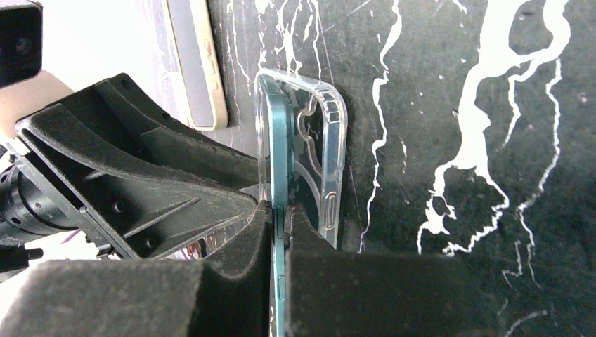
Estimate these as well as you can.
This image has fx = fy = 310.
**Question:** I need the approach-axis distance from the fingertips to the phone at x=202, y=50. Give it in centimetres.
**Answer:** 13.8

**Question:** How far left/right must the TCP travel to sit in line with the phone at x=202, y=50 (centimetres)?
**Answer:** left by 6.4

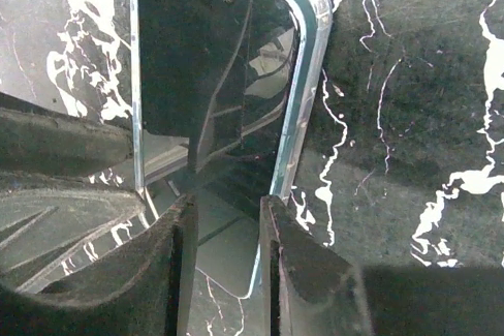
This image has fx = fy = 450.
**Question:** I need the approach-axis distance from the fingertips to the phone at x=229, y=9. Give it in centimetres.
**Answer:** 5.2

